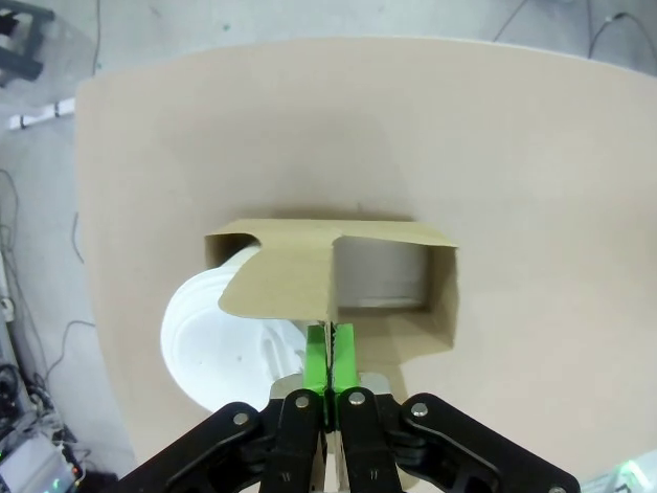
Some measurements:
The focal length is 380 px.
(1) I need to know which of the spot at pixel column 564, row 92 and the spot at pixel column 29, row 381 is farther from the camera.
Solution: The spot at pixel column 29, row 381, by depth.
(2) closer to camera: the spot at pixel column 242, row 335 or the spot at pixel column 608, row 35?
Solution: the spot at pixel column 242, row 335
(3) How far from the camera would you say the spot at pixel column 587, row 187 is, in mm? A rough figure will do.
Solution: It's 355 millimeters away.
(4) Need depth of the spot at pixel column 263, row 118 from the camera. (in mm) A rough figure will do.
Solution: Around 358 millimeters.
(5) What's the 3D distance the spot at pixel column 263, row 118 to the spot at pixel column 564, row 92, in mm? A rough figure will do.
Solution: Somewhere around 328 millimeters.
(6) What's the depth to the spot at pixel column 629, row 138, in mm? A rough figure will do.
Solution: Depth: 341 millimeters.
